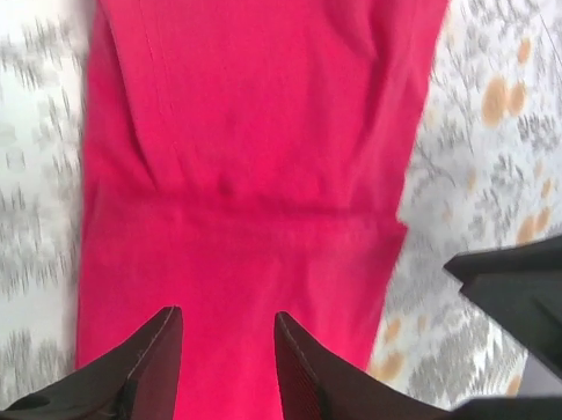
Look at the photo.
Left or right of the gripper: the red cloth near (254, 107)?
right
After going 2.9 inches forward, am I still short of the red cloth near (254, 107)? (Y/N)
Y
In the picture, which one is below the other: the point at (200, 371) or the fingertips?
the point at (200, 371)
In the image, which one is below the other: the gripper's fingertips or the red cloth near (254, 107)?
the gripper's fingertips
